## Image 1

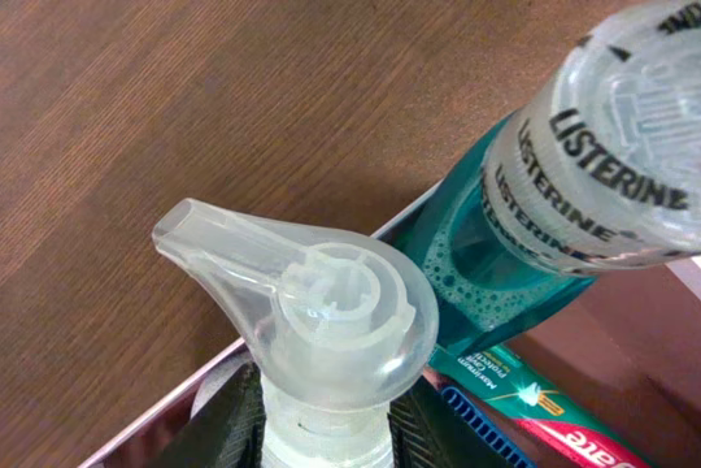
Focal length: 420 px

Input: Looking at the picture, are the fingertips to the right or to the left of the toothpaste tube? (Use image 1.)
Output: Left.
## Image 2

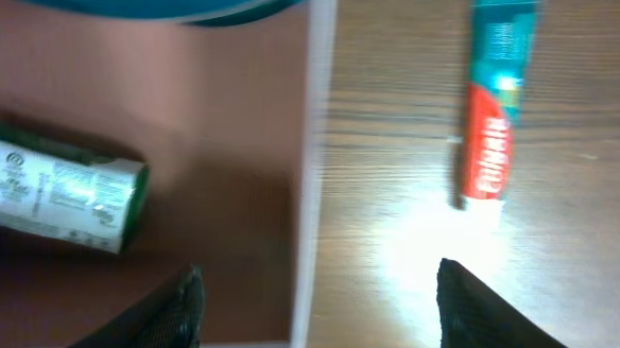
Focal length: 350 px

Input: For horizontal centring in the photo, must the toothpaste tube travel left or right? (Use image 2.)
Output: Left.
